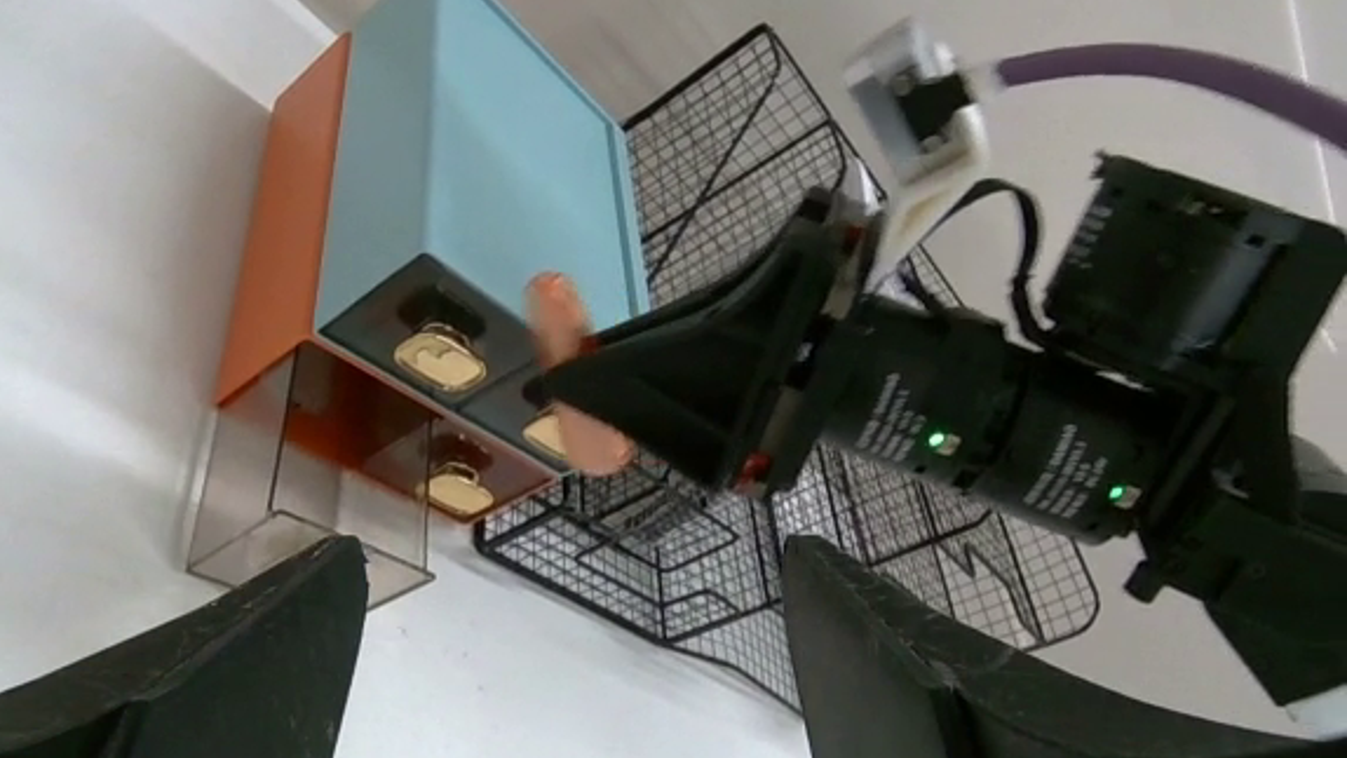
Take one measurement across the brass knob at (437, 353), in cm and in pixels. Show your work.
True size ≈ 3.6 cm
Opposite edges: (409, 338), (481, 378)
Size in pixels = √((481 − 409)² + (378 − 338)²) = 82 px
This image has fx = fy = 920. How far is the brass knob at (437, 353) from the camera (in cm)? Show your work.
Distance from the camera = focal length × true size / size in pixels = 920 × 3.6 / 82 = 40.4 cm
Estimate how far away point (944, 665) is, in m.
0.089
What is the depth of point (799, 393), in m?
0.288
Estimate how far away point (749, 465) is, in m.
0.310
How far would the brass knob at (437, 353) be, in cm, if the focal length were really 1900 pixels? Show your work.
Distance from the camera = focal length × true size / size in pixels = 1900 × 3.6 / 82 = 83.4 cm
